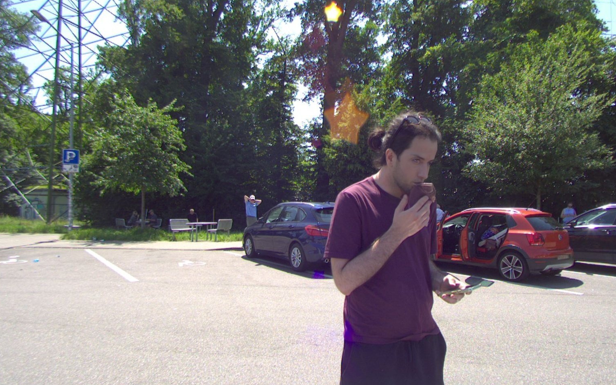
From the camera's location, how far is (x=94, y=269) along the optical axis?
9.11 m

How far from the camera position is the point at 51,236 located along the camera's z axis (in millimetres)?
18099

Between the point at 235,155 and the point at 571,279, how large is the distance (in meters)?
22.1

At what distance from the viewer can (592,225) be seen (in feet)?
31.3

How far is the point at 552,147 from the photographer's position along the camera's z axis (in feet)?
52.5

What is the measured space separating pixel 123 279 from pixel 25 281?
1.73m

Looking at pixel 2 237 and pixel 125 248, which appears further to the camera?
pixel 2 237

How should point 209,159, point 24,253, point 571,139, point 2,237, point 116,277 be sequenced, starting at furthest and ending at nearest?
point 209,159 > point 2,237 > point 571,139 > point 24,253 > point 116,277

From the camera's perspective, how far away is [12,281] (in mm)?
7732

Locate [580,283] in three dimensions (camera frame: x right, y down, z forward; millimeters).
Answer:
(5301, 1711, 7706)

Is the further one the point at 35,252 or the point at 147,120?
the point at 147,120

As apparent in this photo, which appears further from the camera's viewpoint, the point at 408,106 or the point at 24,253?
the point at 24,253

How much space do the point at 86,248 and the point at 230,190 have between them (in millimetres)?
13444

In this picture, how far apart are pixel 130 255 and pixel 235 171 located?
1593 cm

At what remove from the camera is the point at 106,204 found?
3089 cm

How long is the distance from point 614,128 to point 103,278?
22.8 meters

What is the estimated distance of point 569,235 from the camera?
8310 mm

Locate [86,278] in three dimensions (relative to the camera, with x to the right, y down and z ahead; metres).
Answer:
(-4.36, 1.64, 8.00)

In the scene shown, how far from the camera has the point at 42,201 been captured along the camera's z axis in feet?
124

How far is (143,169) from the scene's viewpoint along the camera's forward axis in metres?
18.2

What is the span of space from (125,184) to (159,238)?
331 centimetres

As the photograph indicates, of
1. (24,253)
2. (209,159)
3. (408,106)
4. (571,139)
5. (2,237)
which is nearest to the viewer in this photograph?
(408,106)

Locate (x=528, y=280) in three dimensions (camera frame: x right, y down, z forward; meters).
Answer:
(4.48, 1.72, 8.07)
